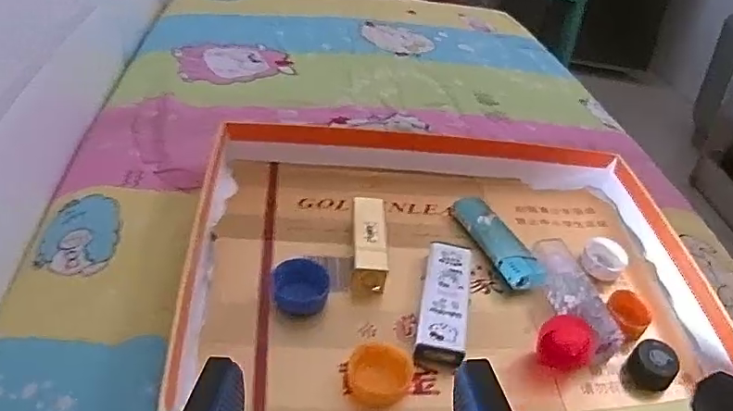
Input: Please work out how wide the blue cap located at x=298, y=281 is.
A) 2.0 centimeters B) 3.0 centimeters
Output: B)
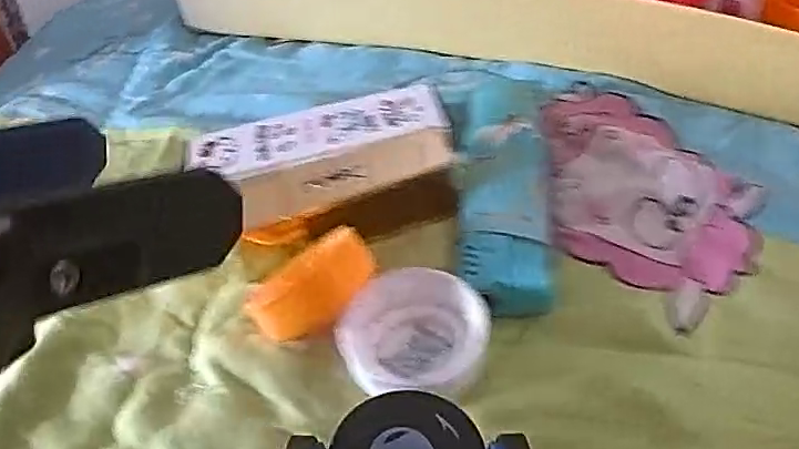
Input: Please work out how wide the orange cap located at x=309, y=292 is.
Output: 1.7 centimeters
